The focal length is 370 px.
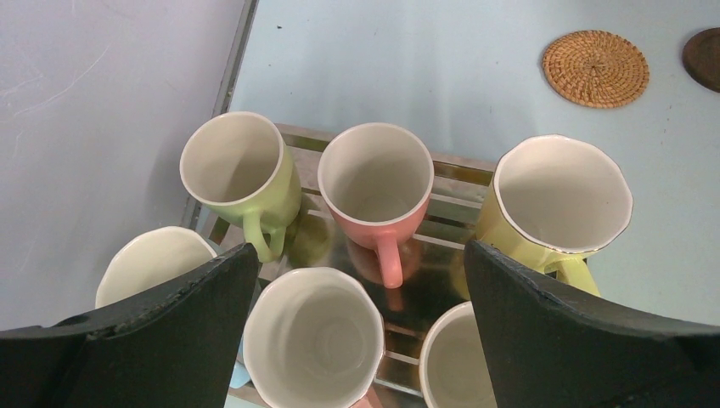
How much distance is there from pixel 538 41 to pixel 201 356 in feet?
1.53

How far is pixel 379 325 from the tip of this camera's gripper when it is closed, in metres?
0.08

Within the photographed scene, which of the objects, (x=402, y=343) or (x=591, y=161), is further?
(x=402, y=343)

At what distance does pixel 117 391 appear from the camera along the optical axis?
0.07 meters

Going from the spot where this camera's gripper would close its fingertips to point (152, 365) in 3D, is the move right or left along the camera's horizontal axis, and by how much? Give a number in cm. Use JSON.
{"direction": "left", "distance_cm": 4.3}

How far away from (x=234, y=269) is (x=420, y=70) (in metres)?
0.36

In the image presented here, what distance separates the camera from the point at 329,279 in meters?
0.23

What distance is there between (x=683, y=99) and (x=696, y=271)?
184 mm

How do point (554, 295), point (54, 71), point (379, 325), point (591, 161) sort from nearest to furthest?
point (554, 295) → point (379, 325) → point (591, 161) → point (54, 71)

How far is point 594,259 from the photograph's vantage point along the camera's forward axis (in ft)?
1.05

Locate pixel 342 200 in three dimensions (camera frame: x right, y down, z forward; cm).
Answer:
(-1.7, -0.4, 31.0)

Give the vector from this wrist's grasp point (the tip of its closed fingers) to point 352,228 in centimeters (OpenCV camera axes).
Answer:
(-0.5, -0.2, 10.7)

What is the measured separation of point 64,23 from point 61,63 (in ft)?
0.10

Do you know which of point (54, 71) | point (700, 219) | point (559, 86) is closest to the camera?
point (54, 71)

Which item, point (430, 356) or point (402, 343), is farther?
point (402, 343)

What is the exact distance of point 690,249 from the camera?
0.32 m

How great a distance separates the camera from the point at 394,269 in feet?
0.81

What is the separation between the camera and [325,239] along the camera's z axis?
352mm

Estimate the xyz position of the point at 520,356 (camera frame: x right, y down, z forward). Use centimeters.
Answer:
(4.2, 4.1, 9.7)

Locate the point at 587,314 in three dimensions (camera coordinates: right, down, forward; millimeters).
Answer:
(46, 23, 74)

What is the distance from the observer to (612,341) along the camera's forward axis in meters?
0.06

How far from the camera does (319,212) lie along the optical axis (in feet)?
1.19

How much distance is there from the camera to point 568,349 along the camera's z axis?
2.93 inches

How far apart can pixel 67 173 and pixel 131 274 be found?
0.370 feet

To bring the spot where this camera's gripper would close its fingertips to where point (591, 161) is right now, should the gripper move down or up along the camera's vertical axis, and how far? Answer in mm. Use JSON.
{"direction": "up", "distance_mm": 48}

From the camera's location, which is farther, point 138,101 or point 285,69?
point 285,69

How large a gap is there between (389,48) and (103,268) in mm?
378
